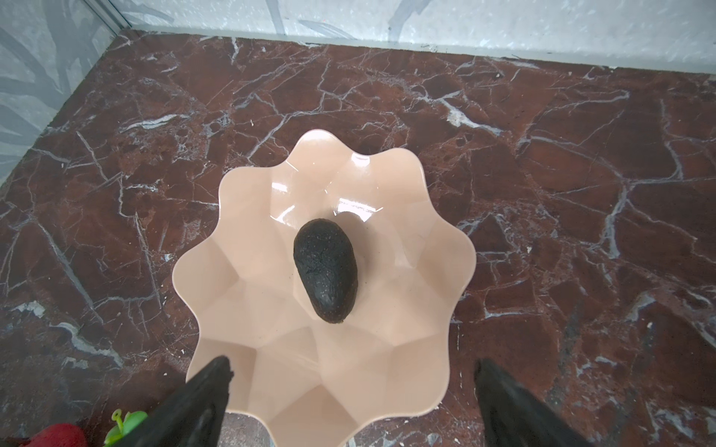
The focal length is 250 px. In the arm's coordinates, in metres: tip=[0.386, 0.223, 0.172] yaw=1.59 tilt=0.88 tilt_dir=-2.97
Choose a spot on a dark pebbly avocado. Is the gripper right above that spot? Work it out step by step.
Dark pebbly avocado: at (324, 256)
Spot straight below the gripper: (374, 351)
Offset right in the image ≈ -0.038 m
Offset up in the image ≈ 0.072 m
Image right, in the arm's axes = (cos(yaw), sin(yaw)) = (cos(1.59), sin(1.59)) = (-0.019, 1.000)
Image up, in the arm's axes = (-sin(yaw), cos(yaw)) = (-1.000, -0.019)
Move = offset right · image right + offset up · image up = -0.038 · (-0.019, 1.000) + 0.072 · (-1.000, -0.019) = (-0.071, -0.039) m
Target = tip + move = (0.386, 0.223) + (-0.071, -0.039) = (0.315, 0.184) m
Length of the move = √((-0.071)² + (-0.039)²) = 0.081 m
Lined up (within 0.02 m)? 0.081 ≥ 0.02, so no
